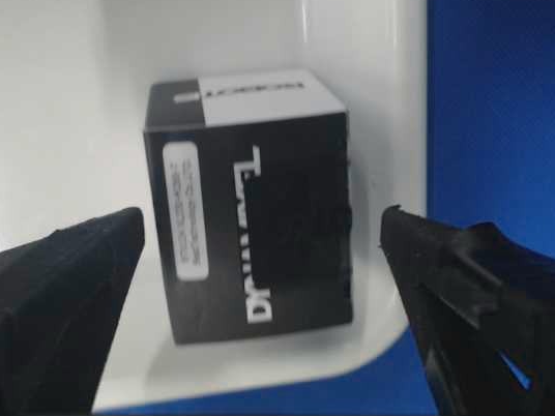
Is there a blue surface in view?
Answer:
Yes, there is
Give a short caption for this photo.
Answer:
Dynamixel box in a white tray
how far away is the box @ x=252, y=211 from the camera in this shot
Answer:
~14.7 centimetres
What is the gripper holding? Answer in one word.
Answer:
Nothing
